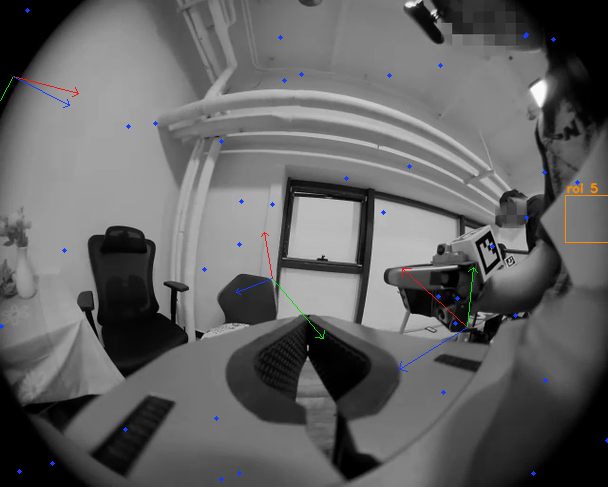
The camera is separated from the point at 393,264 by 1.52 meters.
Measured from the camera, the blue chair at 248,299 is 0.94 meters away.
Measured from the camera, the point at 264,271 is 1.18 meters away.
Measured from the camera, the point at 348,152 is 1.24 meters away.
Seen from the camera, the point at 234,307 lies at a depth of 0.94 meters.
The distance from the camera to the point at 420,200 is 1.50 meters.
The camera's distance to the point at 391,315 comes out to 1.50 meters.
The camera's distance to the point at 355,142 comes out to 1.11 meters.
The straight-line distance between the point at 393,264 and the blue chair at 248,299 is 1.57 meters.
